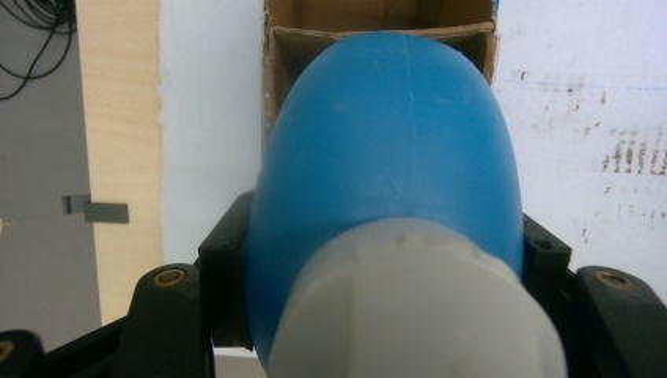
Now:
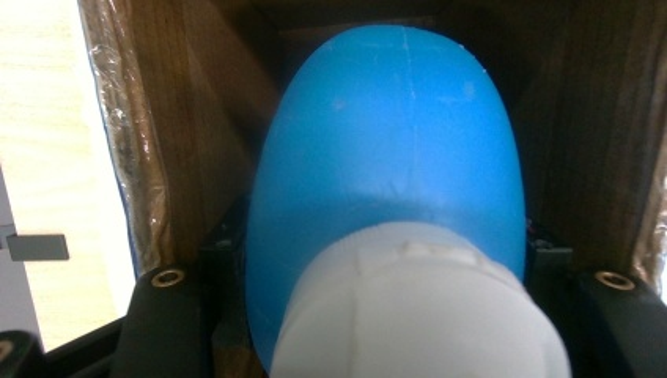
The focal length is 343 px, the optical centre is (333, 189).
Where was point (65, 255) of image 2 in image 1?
[126, 220]
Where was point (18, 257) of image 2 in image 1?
[89, 219]
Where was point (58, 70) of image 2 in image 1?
[141, 83]
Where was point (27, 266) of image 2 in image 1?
[95, 227]
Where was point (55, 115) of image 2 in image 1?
[134, 115]
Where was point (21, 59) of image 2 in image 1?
[115, 74]
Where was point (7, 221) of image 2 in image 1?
[85, 192]
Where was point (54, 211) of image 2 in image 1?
[122, 186]
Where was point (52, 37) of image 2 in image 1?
[140, 60]
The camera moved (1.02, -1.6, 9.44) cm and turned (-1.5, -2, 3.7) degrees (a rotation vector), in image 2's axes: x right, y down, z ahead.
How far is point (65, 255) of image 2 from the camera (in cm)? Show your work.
In image 1: (126, 220)
Lens distortion: small
Corrected for the turn = (126, 220) rotated by (1.5, 2, -3.7) degrees = (145, 223)
Shift in x = 145 - 65 = 80 px
Pixels from centre = 145 - 333 = -188 px
Depth = (focal length * move right - pixels from centre * move ahead) / shift = (343 * 1.02 - (-188) * 9.44) / 80 = (349.86 - (-1774.72)) / 80 = 2124.58 / 80 = 26.6 cm
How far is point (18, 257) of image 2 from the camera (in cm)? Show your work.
In image 1: (89, 219)
Lens distortion: small
Corrected for the turn = (89, 219) rotated by (1.5, 2, -3.7) degrees = (109, 224)
Shift in x = 109 - 18 = 91 px
Pixels from centre = 109 - 333 = -224 px
Depth = (focal length * move right - pixels from centre * move ahead) / shift = (343 * 1.02 - (-224) * 9.44) / 91 = (349.86 - (-2114.56)) / 91 = 2464.42 / 91 = 27.1 cm
